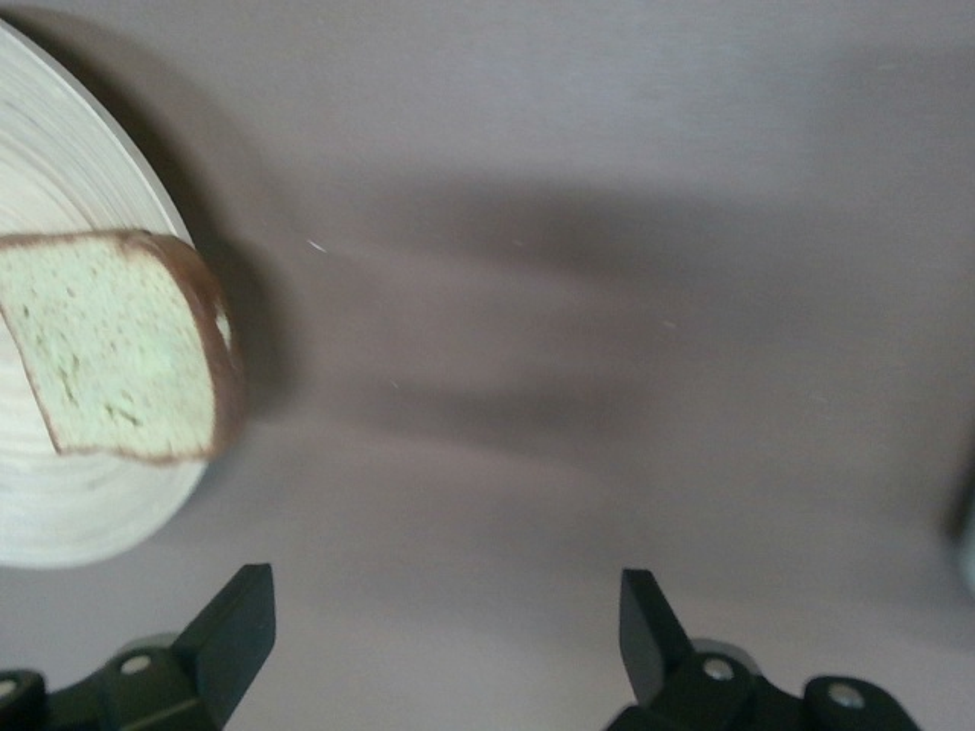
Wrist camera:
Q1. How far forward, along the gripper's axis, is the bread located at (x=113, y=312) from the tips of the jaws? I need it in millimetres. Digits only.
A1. 112

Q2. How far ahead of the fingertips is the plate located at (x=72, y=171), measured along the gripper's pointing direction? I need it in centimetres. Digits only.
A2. 12.4

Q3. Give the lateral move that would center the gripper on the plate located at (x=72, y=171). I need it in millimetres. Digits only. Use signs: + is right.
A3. -181

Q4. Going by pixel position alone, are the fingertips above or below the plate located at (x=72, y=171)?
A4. below

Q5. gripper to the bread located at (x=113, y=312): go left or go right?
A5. left

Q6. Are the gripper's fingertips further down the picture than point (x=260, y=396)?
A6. yes

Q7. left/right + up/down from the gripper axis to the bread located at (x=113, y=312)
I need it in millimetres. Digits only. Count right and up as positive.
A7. (-160, 72)

